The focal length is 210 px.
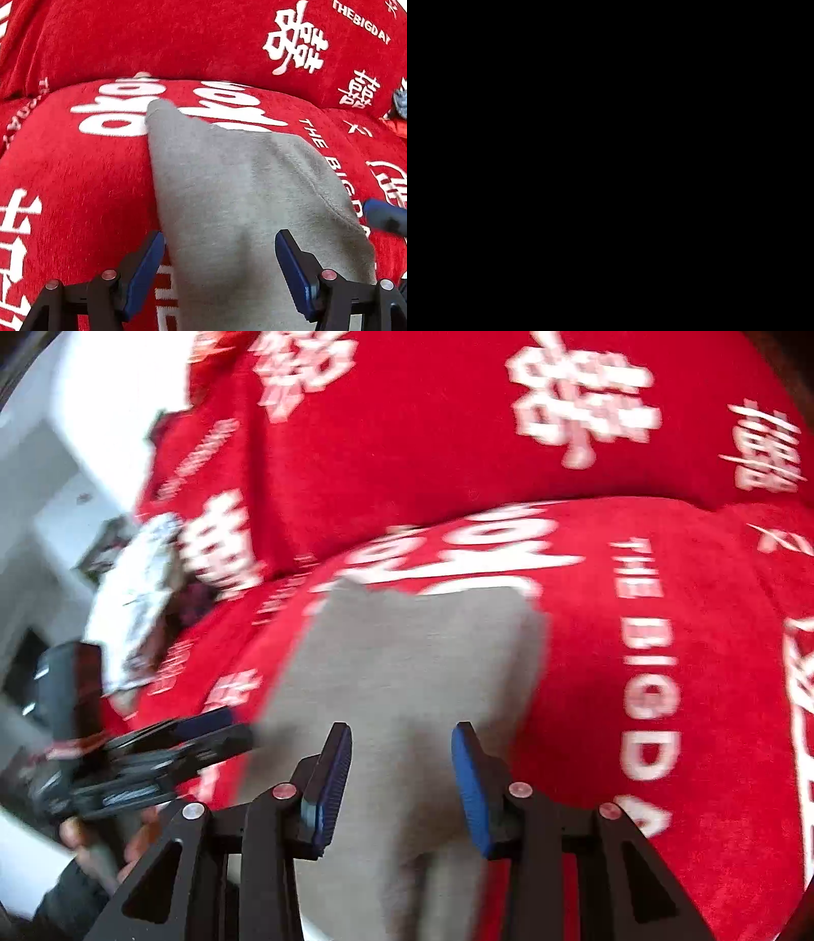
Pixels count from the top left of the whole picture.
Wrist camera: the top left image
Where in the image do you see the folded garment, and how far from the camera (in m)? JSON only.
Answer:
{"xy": [245, 218], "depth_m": 0.164}

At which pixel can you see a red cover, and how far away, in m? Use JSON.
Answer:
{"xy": [58, 184], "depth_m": 0.202}

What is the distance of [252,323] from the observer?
0.108 meters

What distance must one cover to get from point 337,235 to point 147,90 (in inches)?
15.37

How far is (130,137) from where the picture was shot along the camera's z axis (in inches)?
10.74

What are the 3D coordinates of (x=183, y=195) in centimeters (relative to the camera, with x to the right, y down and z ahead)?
(-1.6, 2.5, 17.3)

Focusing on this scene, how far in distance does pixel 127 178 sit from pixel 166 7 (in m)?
0.327

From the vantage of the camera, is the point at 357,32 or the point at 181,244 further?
the point at 357,32

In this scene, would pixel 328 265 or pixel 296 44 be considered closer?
pixel 328 265

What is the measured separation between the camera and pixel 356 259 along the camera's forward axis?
14.6cm

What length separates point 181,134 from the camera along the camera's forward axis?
224 millimetres

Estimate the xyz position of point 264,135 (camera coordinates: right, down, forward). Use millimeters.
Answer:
(79, -40, 263)

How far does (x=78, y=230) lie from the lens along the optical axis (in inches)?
6.85

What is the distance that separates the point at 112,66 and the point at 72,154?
0.789ft

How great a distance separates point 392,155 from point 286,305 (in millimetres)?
621

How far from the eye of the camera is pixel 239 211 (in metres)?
0.168

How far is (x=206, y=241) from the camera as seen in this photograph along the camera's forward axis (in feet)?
0.484

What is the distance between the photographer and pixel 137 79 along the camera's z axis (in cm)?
41.9

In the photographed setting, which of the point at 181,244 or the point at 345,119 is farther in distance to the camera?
the point at 345,119
